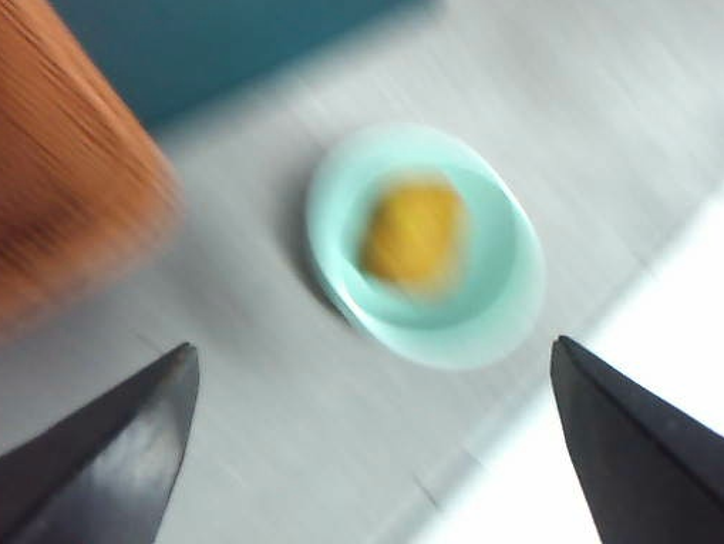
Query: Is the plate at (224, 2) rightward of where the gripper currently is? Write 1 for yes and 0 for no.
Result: 0
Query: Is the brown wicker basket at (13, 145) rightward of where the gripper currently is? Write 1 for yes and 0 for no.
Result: 0
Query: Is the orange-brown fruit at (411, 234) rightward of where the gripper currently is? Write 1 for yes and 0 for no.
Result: 1
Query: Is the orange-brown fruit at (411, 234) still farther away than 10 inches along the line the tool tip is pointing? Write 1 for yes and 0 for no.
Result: 0
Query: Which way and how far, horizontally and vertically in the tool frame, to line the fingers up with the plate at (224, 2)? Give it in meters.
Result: 0.098 meters left / 0.047 meters up
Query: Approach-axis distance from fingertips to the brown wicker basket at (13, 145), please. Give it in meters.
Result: 0.208 meters
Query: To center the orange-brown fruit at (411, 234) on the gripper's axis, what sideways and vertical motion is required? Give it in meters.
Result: 0.017 meters right / 0.062 meters down
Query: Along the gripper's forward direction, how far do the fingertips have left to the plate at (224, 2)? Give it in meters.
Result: 0.321 meters
